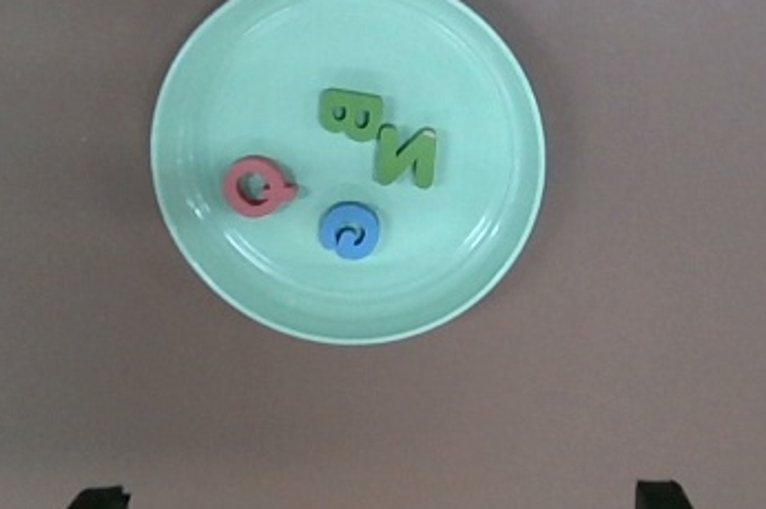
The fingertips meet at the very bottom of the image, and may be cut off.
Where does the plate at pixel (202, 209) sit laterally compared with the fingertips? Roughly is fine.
4 inches left
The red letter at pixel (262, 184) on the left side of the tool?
Yes
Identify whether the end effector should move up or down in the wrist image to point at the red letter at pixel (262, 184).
Up
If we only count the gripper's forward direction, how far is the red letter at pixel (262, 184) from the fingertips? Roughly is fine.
12 inches
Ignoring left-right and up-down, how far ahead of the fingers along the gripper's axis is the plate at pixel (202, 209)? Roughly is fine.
11 inches
